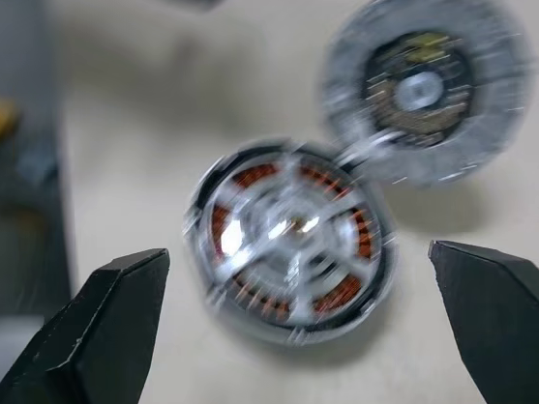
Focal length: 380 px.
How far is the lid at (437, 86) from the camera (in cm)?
16.1
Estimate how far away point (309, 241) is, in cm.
17.2
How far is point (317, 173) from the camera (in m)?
0.184
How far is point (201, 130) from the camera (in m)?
0.213
